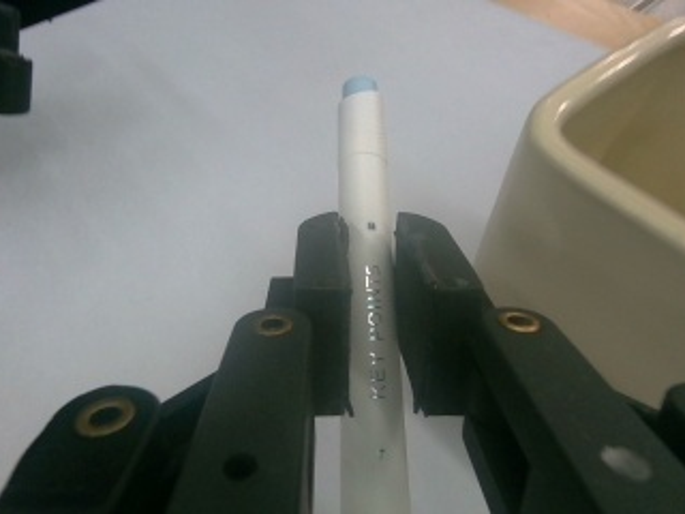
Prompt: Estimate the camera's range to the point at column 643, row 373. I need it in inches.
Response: Approx. 4.2 in.

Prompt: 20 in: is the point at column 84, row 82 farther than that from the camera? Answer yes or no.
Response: No.

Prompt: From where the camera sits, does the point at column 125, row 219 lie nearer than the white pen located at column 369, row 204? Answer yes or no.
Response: No.

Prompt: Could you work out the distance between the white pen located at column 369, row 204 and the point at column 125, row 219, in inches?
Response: Approx. 6.6 in.

